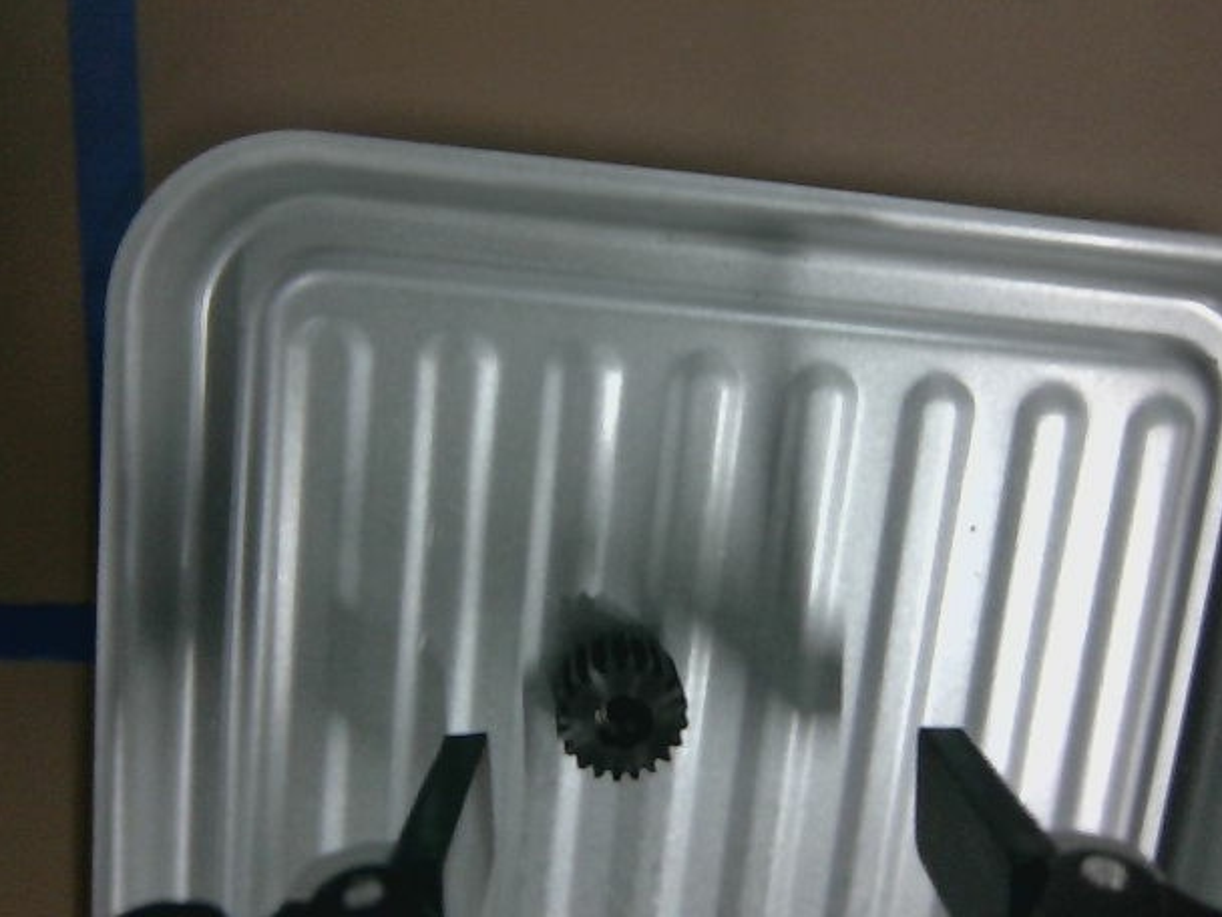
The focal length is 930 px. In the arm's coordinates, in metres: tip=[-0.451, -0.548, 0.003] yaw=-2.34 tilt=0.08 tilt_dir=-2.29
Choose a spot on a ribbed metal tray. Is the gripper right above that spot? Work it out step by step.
Ribbed metal tray: pixel (286, 453)
Spot straight below the gripper: (699, 767)
Offset right in the image ≈ -0.067 m
Offset up in the image ≈ 0.058 m
Image right, in the arm's axes = (cos(yaw), sin(yaw)) = (cos(-2.34), sin(-2.34)) = (-0.696, -0.718)
Image up, in the arm's axes = (-sin(yaw), cos(yaw)) = (0.718, -0.696)
Move = offset right × image right + offset up × image up = -0.067 × (-0.696, -0.718) + 0.058 × (0.718, -0.696) = (0.088, 0.008) m
Target = tip + move = (-0.451, -0.548) + (0.088, 0.008) = (-0.363, -0.540) m
Distance to move = √(0.088² + 0.008²) = 0.088 m
Lined up (within 0.02 m)? 0.088 ≥ 0.02, so no
